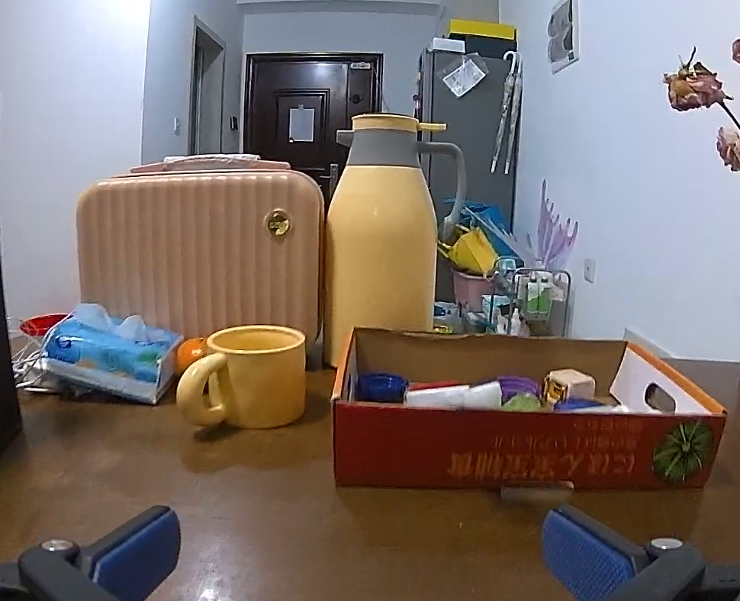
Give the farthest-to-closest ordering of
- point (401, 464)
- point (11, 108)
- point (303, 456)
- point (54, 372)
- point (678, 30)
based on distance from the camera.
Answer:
point (11, 108) > point (678, 30) > point (54, 372) > point (303, 456) > point (401, 464)

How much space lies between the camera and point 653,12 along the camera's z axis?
146.0cm

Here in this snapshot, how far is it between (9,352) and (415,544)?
0.41m

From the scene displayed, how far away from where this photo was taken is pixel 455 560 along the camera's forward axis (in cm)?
33.4

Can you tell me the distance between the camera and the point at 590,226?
2065 millimetres

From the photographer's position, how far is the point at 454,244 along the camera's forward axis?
9.824 ft

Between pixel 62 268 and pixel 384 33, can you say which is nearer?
pixel 62 268

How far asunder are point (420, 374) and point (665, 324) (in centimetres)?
114.8

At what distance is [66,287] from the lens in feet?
9.15

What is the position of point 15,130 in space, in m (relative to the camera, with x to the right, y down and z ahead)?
(-1.926, -0.996, 2.611)

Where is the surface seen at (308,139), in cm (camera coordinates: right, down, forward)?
(-52.1, -139.9, 477.8)

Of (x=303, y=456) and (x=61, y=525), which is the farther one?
(x=303, y=456)

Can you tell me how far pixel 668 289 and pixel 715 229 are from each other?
27.3 centimetres

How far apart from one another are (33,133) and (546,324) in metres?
2.76

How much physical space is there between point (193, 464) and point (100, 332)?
216 mm

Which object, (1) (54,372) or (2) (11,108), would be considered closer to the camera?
(1) (54,372)

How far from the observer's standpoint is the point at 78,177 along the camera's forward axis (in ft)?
8.79

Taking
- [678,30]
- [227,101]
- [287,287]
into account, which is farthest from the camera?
[227,101]

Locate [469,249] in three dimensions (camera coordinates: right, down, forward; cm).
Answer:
(50.1, -26.1, 285.3)

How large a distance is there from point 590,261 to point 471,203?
1020 millimetres

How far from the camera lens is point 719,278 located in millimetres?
1211

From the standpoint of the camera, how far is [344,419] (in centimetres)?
40.6

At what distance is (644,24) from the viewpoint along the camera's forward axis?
5.015 ft
